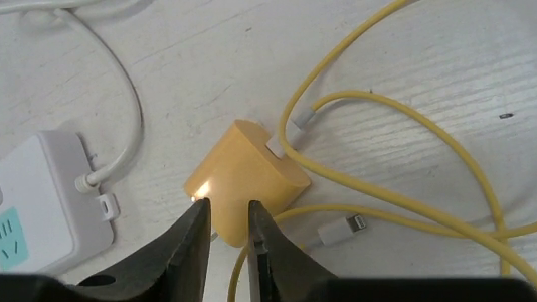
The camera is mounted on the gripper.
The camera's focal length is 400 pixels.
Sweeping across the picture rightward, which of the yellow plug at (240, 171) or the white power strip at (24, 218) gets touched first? The white power strip.
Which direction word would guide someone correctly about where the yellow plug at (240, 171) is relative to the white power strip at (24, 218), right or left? Right.
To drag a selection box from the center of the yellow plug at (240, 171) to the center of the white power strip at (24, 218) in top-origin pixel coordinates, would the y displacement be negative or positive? Positive.
